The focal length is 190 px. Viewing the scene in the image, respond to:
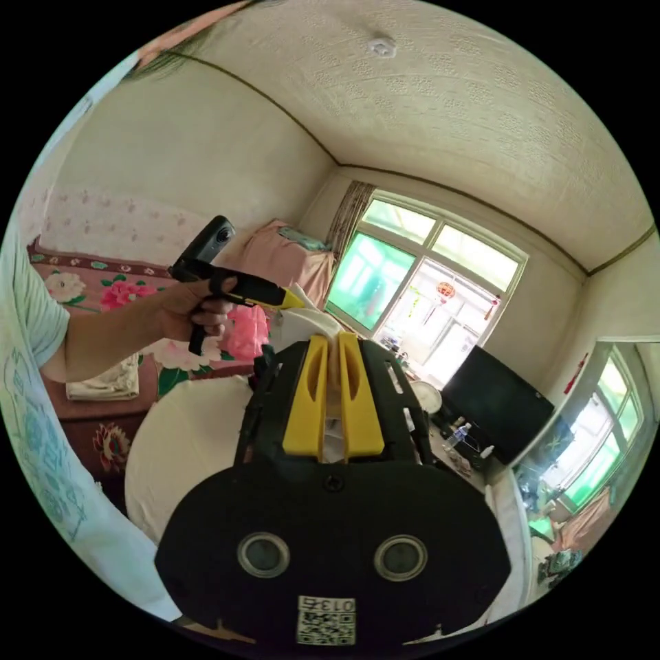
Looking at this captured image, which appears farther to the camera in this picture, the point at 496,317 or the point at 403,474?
the point at 496,317

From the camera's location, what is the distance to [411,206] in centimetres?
178.1

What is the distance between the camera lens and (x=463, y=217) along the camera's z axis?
142.9cm

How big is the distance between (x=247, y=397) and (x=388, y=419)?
92.3cm

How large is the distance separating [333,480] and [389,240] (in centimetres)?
233.5

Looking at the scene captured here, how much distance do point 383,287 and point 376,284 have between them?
3.69 inches

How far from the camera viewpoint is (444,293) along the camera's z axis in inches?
70.76

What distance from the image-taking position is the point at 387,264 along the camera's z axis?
6.722 ft

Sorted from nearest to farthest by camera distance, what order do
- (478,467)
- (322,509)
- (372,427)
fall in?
(322,509) < (372,427) < (478,467)

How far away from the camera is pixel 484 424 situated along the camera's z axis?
117.9 cm

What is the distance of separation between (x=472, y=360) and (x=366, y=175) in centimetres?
242.9

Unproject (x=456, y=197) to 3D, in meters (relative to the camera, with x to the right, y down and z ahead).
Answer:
(1.291, -1.423, 1.427)

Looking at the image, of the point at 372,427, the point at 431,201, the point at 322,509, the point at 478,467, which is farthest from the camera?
the point at 431,201

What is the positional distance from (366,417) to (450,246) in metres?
2.245

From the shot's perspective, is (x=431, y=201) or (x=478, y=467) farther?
(x=431, y=201)

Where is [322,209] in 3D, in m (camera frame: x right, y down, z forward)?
(-0.118, -1.689, 2.256)

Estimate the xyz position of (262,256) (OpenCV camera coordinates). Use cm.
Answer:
(-81.8, -95.0, 210.2)

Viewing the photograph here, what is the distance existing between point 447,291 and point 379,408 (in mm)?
2140

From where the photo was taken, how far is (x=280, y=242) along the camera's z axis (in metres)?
2.022

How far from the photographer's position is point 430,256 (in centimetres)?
176.7

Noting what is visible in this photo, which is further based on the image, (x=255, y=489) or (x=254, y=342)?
(x=254, y=342)

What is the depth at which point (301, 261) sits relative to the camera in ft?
6.206

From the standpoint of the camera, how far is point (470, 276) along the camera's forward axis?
1.566 metres
